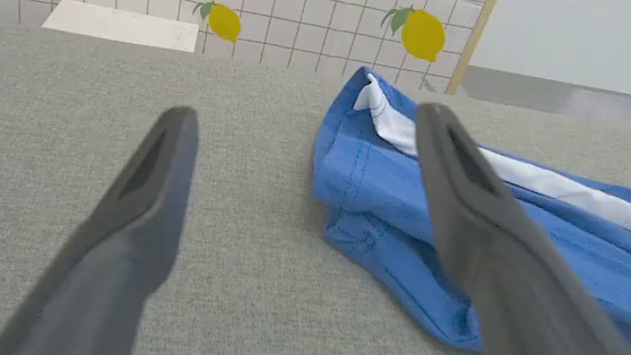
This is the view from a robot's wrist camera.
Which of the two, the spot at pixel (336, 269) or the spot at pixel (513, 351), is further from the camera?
the spot at pixel (336, 269)

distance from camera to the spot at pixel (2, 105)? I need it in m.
approx. 0.280 m

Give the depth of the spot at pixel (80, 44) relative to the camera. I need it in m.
approx. 0.352 m

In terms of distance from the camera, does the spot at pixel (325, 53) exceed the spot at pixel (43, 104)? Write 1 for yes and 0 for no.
1

